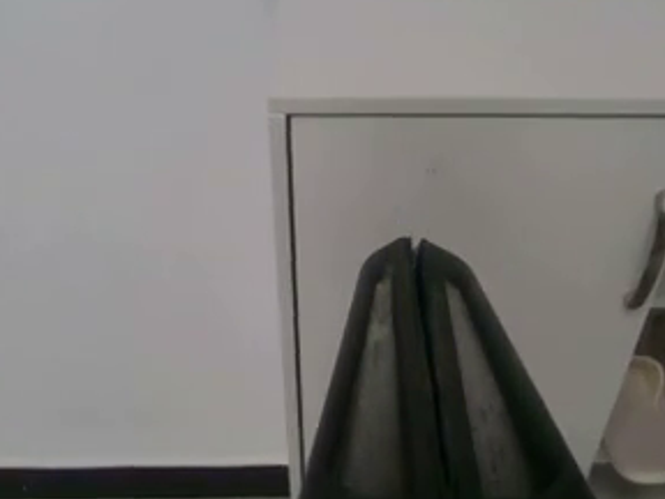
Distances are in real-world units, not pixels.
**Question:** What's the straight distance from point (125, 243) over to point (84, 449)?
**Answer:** Approximately 32.3 cm.

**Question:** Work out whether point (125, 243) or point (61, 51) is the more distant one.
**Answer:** Point (125, 243) sits farther back.

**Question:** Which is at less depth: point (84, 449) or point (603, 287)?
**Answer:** Looks like point (603, 287).

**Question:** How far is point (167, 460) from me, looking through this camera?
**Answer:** Point (167, 460) sits about 93.6 cm away.

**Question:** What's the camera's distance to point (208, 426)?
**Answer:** About 90.5 cm.

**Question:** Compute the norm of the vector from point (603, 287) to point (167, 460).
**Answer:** My estimate is 65.3 cm.

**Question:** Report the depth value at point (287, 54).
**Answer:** Maybe 41.9 cm.

